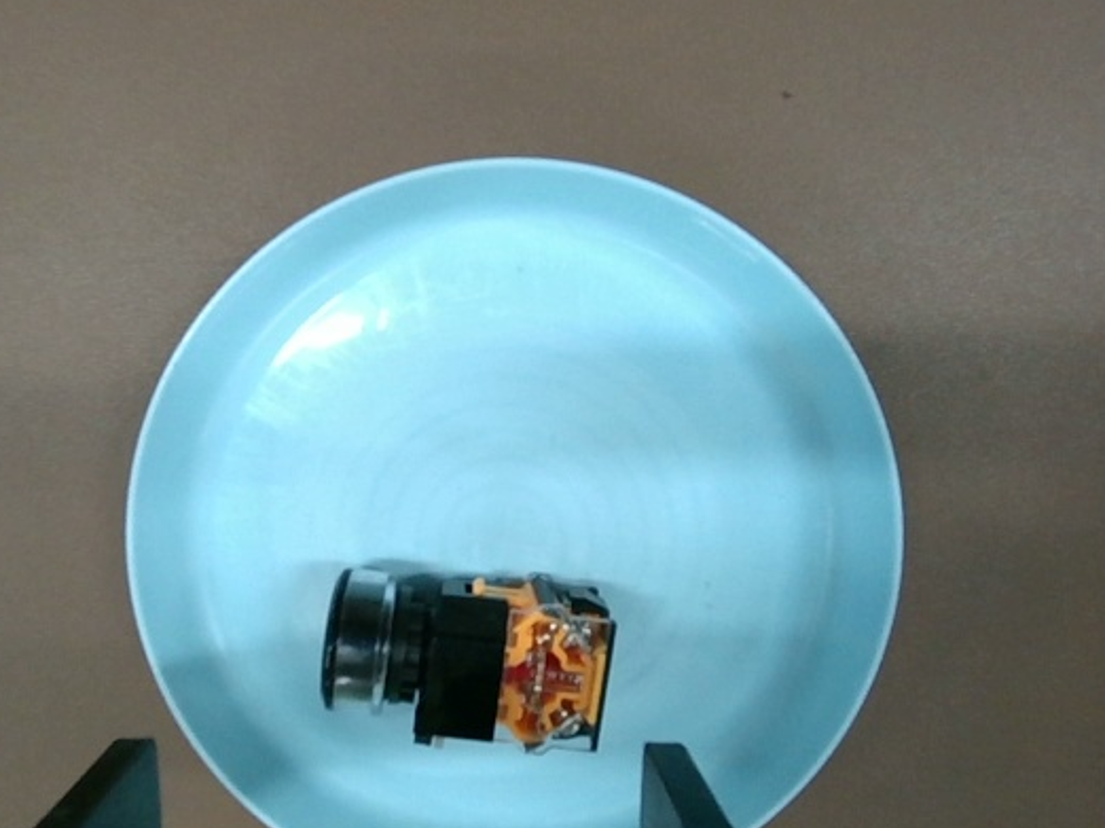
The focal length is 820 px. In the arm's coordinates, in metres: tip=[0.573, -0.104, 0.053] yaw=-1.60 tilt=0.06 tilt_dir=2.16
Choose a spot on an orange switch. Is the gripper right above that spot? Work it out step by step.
Orange switch: pixel (477, 663)
Going straight down, the gripper lands at: (413, 730)
Gap right in the image ≈ 0.015 m
Gap up in the image ≈ 0.015 m
Image right, in the arm's axes = (cos(yaw), sin(yaw)) = (cos(-1.60), sin(-1.60)) = (-0.029, -1.000)
Image up, in the arm's axes = (-sin(yaw), cos(yaw)) = (1.000, -0.029)
Move = gap right * image right + gap up * image up = 0.015 * (-0.029, -1.000) + 0.015 * (1.000, -0.029) = (0.015, -0.015) m
Target = tip + move = (0.573, -0.104) + (0.015, -0.015) = (0.588, -0.119) m
Length of the move = sqrt(0.015^2 + (-0.015)^2) = 0.021 m
Lined up (within 0.02 m)? 0.021 >= 0.02, so no
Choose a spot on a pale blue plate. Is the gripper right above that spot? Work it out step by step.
Pale blue plate: pixel (509, 236)
Going straight down, the gripper lands at: (413, 730)
Gap right in the image ≈ 0.023 m
Gap up in the image ≈ 0.115 m
Image right, in the arm's axes = (cos(yaw), sin(yaw)) = (cos(-1.60), sin(-1.60)) = (-0.029, -1.000)
Image up, in the arm's axes = (-sin(yaw), cos(yaw)) = (1.000, -0.029)
Move = gap right * image right + gap up * image up = 0.023 * (-0.029, -1.000) + 0.115 * (1.000, -0.029) = (0.114, -0.026) m
Target = tip + move = (0.573, -0.104) + (0.114, -0.026) = (0.687, -0.130) m
Length of the move = sqrt(0.114^2 + (-0.026)^2) = 0.117 m
Lined up (within 0.02 m)? 0.117 >= 0.02, so no
